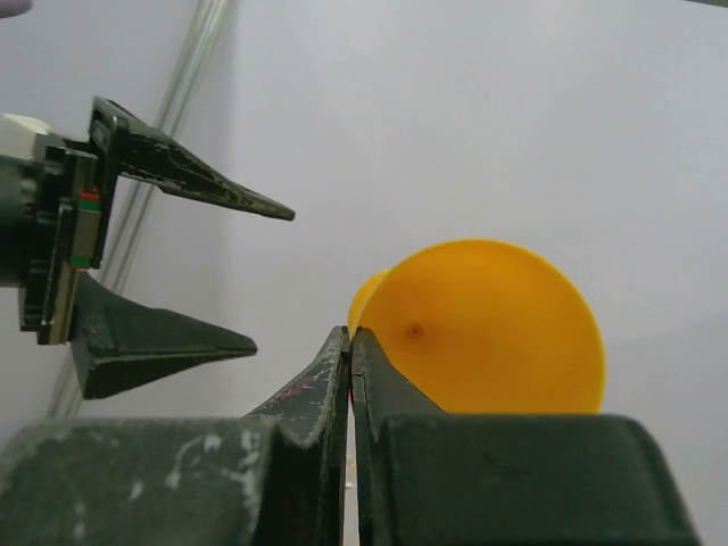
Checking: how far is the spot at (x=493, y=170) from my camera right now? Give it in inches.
24 inches.
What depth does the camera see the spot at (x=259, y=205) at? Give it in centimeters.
21 centimeters.
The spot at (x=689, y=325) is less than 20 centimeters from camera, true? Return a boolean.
False
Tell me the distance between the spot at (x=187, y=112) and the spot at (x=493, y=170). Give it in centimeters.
51 centimeters.
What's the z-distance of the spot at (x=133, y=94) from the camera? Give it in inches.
27 inches.
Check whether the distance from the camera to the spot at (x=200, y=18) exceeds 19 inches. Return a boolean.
True
